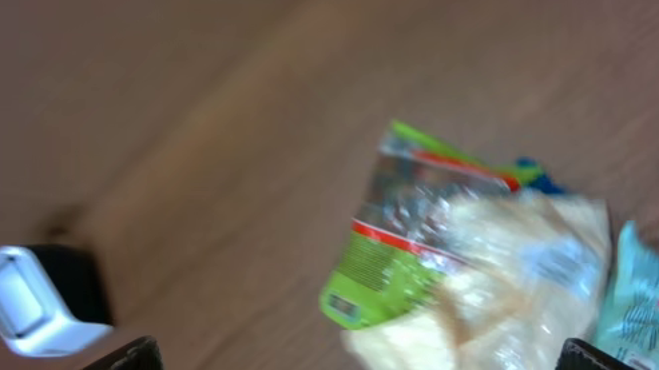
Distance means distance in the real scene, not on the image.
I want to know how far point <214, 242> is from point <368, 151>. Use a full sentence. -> From point <214, 242> to point <368, 151> it is 7.8 in.
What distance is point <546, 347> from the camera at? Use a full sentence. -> The distance from the camera to point <546, 347> is 10.7 in.
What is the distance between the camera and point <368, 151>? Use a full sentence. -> The distance from the camera to point <368, 151> is 16.4 in.
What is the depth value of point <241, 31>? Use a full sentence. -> The scene depth at point <241, 31> is 19.0 in.
